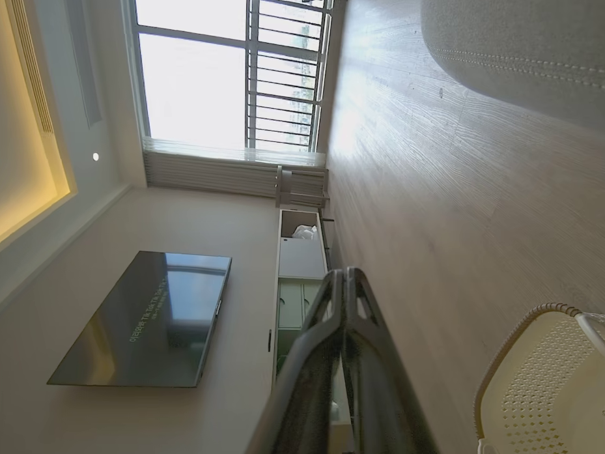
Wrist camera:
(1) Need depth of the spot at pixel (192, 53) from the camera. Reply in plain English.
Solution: The spot at pixel (192, 53) sits about 329 centimetres away.
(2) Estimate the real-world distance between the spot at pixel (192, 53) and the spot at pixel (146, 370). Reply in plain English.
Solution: I'd say 290 centimetres.
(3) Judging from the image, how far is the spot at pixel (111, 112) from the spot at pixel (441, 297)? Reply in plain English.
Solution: My estimate is 356 centimetres.
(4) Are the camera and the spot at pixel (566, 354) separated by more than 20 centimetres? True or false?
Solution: True.
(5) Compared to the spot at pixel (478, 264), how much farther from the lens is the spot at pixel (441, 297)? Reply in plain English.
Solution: About 18 centimetres further away.
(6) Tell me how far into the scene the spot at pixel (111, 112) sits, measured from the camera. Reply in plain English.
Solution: 333 centimetres or so.
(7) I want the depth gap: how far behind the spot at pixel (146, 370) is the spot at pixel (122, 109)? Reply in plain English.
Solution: Estimated 157 centimetres.
